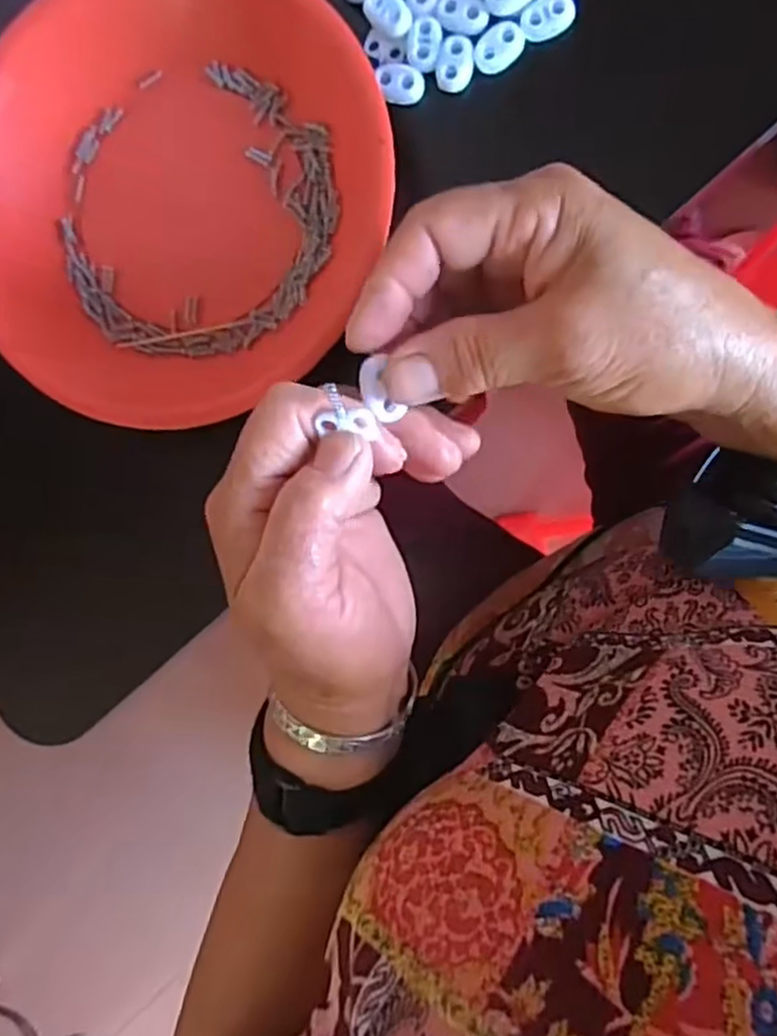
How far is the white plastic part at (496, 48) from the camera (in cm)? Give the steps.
Endpoints: (519, 27), (477, 70)
Physical span: about 2.5 cm
Apparent span = sqrt((519 - 477)^2 + (70 - 27)^2) = 60 px
Focal length: about 720 px
Depth = focal length * physical span / apparent span = 720 * 2.5 / 60 = 30.0 cm
